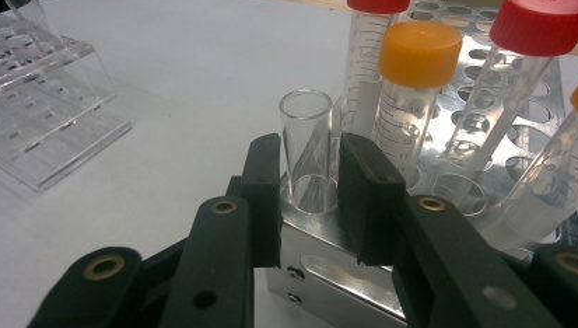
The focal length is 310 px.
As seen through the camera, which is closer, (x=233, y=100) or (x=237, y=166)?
(x=237, y=166)

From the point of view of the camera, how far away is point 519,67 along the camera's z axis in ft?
0.286

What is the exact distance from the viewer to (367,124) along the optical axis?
0.121 m

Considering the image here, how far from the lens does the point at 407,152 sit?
10.2 cm

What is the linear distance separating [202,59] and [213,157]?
15.2cm

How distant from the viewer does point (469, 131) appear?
11.1cm

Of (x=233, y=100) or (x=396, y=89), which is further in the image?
(x=233, y=100)

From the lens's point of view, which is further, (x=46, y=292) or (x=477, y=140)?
(x=46, y=292)

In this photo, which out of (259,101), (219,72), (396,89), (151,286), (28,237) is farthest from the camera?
(219,72)

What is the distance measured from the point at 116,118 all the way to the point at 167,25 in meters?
0.192

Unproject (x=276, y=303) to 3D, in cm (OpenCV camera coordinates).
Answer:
(-0.6, 7.1, 15.6)

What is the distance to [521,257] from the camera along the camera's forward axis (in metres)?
0.087

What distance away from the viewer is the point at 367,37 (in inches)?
4.19

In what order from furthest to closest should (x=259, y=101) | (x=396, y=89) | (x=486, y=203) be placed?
(x=259, y=101)
(x=486, y=203)
(x=396, y=89)

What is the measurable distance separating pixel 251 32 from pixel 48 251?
0.304 metres

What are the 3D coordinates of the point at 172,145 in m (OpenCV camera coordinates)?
(-0.091, -0.015, 0.238)

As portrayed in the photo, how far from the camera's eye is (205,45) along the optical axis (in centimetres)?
35.0

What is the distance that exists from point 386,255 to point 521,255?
42mm

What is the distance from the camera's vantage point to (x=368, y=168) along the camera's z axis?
0.077m

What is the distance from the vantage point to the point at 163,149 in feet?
0.769

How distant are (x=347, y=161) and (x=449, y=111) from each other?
0.086 metres

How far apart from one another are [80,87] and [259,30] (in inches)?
8.87

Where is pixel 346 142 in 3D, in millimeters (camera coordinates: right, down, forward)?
(17, -7, 92)
